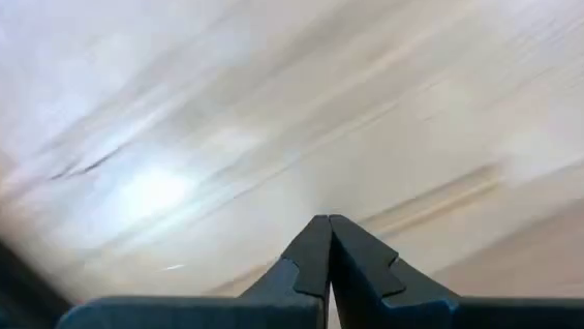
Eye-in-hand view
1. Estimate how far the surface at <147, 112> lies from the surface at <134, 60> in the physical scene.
1.5 cm
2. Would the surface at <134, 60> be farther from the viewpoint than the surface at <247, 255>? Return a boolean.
False
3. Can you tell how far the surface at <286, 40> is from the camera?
9.1 cm
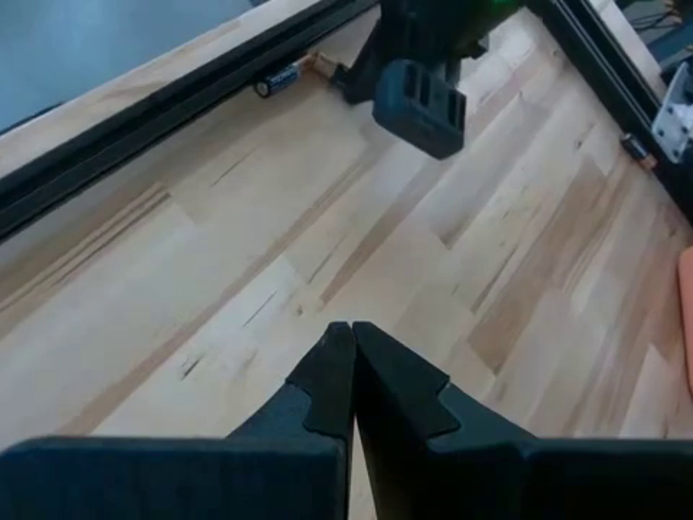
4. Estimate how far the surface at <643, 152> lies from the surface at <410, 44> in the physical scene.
40.6 cm
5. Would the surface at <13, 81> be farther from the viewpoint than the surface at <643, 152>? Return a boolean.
True
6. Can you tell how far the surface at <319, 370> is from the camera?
7.8 cm
